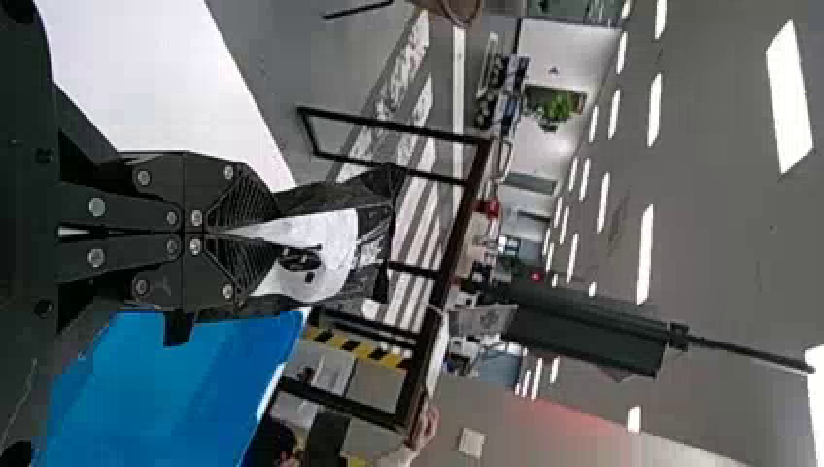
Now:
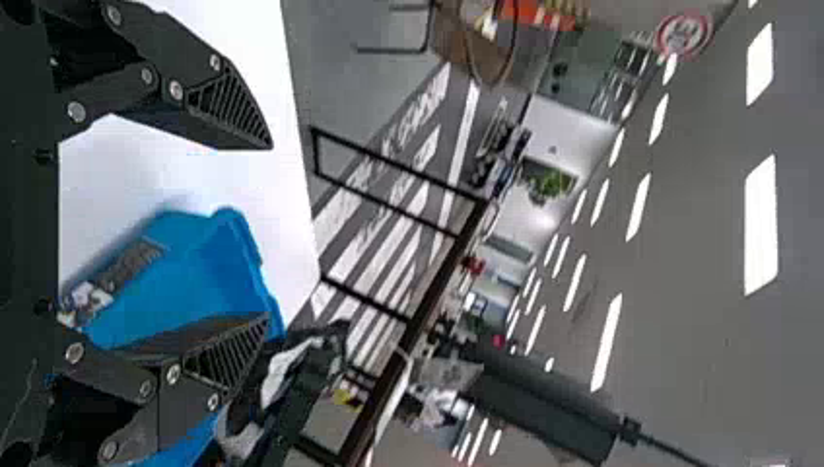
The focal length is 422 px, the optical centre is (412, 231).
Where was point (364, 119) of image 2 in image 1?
[351, 87]
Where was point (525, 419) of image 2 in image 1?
[573, 346]
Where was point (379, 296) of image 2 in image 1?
[409, 260]
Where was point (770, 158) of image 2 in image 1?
[788, 24]
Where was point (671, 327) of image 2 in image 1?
[709, 226]
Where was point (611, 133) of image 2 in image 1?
[613, 39]
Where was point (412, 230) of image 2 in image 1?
[428, 188]
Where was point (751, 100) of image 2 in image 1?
out of view
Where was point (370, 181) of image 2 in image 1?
[373, 149]
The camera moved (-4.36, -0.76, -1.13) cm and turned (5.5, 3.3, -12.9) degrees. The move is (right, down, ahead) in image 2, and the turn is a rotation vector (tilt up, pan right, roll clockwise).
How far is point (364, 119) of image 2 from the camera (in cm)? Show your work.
In image 1: (351, 87)
Lens distortion: small
Corrected for the turn = (351, 87) rotated by (-5.5, -3.3, 12.9) degrees = (357, 117)
Shift in x = 357 - 364 = -7 px, too small to triangulate
Estimated depth: about 261.6 cm
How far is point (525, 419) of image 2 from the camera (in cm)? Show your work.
In image 1: (573, 346)
Lens distortion: small
Corrected for the turn = (573, 346) rotated by (-5.5, -3.3, 12.9) degrees = (516, 419)
Shift in x = 516 - 525 = -9 px, too small to triangulate
Estimated depth: about 181.6 cm
